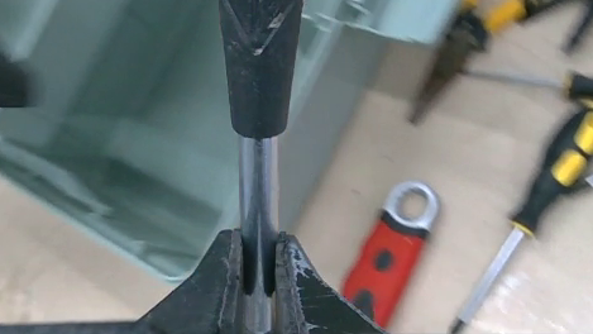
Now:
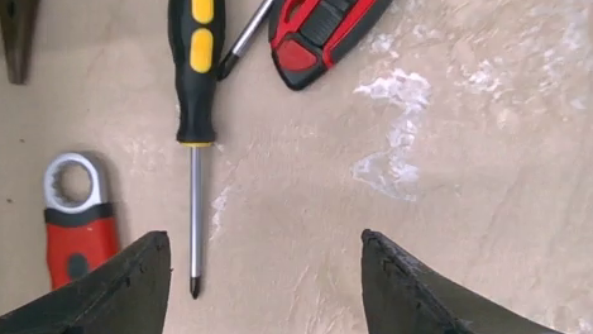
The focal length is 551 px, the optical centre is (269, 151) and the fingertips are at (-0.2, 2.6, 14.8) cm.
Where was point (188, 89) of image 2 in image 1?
[542, 189]
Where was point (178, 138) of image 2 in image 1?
[513, 218]
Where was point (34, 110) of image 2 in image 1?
[410, 144]
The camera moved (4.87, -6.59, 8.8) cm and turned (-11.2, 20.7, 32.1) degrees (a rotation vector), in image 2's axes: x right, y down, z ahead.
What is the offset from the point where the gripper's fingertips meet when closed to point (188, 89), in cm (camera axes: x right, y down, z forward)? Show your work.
Match in image 1: (542, 189)
Lens distortion: small
Without the rotation = (542, 189) rotated by (11.2, -20.7, -32.1) degrees = (288, -2)
Shift in x = 288 - 188 = 100 px
Pixels from centre = 288 - 269 = 19 px
Depth = (focal length · move right - pixels from centre · move ahead) / shift = (551 · 4.87 - 19 · 8.8) / 100 = (2683.37 - 167.2) / 100 = 2516.17 / 100 = 25.2 cm
Right of the camera = (x - centre x) · depth / focal length = (188 - 269) · 25.2 / 551 = -3.7 cm
Down from the camera = (y - centre y) · depth / focal length = (89 - 151) · 25.2 / 551 = -2.8 cm
Offset = (right, down, depth) - fingertips = (-3.7, -2.8, 25.2) - (-0.2, 2.6, 14.8) = (-3.5, -5.4, 10.4) cm
Would closing now pinch that exact spot? no
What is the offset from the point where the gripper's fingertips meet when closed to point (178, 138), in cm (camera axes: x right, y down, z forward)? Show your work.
Match in image 1: (513, 218)
Lens distortion: small
Without the rotation = (513, 218) rotated by (11.2, -20.7, -32.1) degrees = (280, 36)
Shift in x = 280 - 178 = 102 px
Pixels from centre = 280 - 269 = 11 px
Depth = (focal length · move right - pixels from centre · move ahead) / shift = (551 · 4.87 - 11 · 8.8) / 102 = (2683.37 - 96.8) / 102 = 2586.57 / 102 = 25.4 cm
Right of the camera = (x - centre x) · depth / focal length = (178 - 269) · 25.4 / 551 = -4.2 cm
Down from the camera = (y - centre y) · depth / focal length = (138 - 151) · 25.4 / 551 = -0.6 cm
Offset = (right, down, depth) - fingertips = (-4.2, -0.6, 25.4) - (-0.2, 2.6, 14.8) = (-4.0, -3.2, 10.6) cm
Would closing now pinch that exact spot? no
